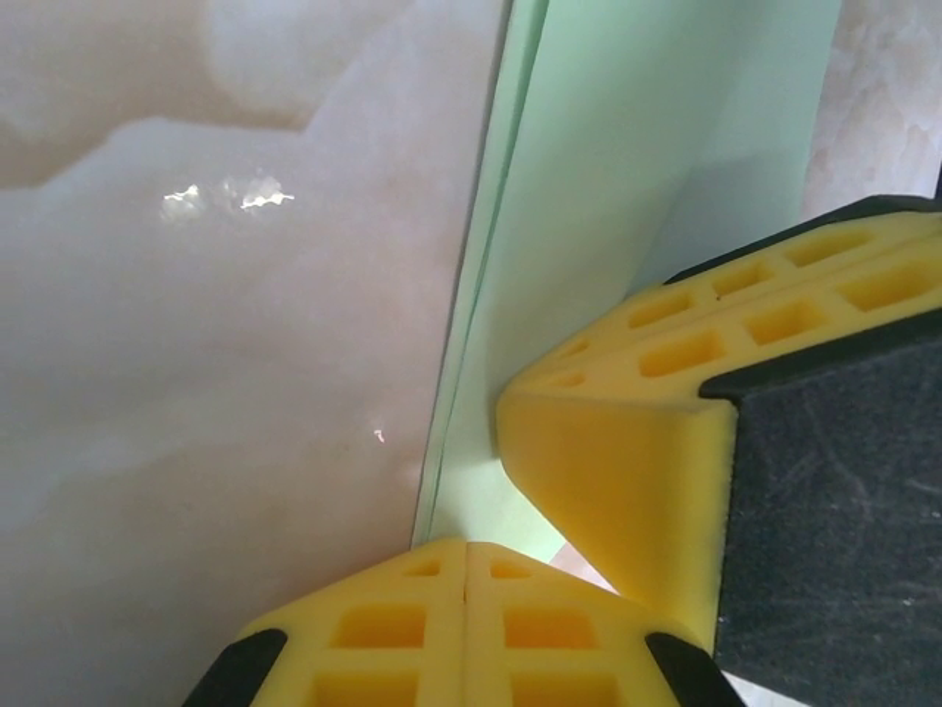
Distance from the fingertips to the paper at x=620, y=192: 6.8 cm.
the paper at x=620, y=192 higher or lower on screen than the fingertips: Higher.
